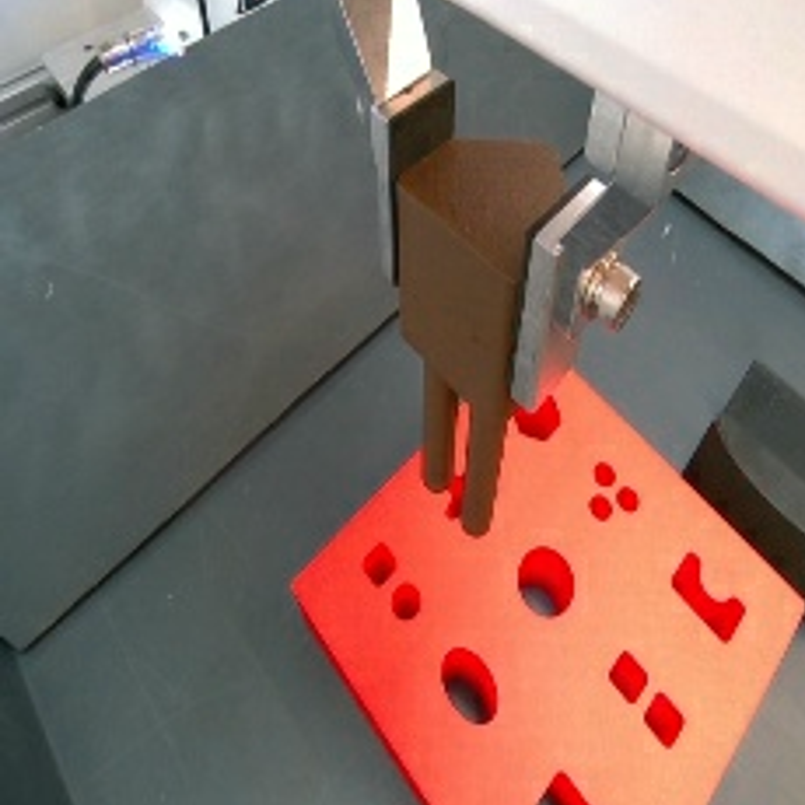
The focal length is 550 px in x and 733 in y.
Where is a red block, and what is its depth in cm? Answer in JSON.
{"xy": [530, 635], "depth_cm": 33.0}
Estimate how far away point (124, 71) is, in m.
0.55
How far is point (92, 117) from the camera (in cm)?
36.5
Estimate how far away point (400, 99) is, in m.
0.13
